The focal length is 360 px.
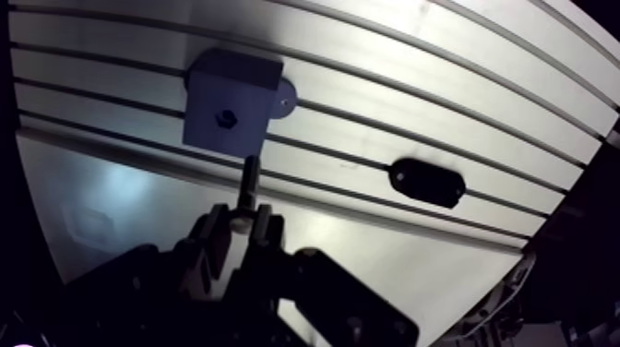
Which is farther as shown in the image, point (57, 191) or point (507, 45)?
point (57, 191)

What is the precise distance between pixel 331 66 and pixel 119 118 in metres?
0.253

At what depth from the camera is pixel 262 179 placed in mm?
427

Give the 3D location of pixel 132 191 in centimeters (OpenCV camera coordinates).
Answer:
(-23.0, 1.1, 42.8)

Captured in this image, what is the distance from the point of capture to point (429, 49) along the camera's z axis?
1.058ft

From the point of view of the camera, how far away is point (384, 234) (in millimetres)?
463

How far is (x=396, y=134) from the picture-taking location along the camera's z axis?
382 mm

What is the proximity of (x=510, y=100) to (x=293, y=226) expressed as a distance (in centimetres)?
31.1

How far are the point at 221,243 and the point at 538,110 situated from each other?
38.4 cm

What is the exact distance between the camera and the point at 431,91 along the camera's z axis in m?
0.346

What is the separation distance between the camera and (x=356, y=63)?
0.331 meters

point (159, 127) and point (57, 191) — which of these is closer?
point (159, 127)

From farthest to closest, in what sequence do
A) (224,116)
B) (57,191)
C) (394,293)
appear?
(394,293) > (57,191) > (224,116)

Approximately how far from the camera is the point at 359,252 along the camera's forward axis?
0.484 metres

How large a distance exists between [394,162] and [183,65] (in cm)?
25.9

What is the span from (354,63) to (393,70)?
0.131 ft

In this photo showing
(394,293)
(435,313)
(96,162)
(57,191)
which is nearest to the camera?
(96,162)

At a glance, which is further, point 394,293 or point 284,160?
point 394,293

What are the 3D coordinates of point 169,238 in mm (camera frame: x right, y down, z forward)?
(-198, 80, 482)

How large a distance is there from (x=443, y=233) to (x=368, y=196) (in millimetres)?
131

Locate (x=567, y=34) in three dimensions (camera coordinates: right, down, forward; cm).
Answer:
(28.9, -16.4, 28.6)

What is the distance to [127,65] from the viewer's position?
33.5cm

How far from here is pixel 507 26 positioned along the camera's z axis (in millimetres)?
293
